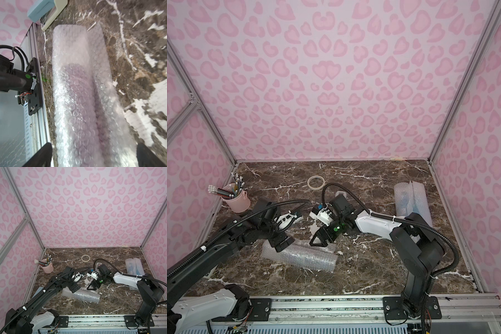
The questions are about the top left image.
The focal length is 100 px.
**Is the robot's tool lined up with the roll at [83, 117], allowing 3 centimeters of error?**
yes

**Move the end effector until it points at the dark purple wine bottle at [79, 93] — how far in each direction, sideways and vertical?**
Adjust 2.2 centimeters to the left and 1.3 centimeters up.

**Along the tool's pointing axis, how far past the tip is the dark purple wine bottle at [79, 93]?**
Around 7.6 centimeters forward.

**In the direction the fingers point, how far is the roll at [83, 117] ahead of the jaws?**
Around 5.3 centimeters forward.

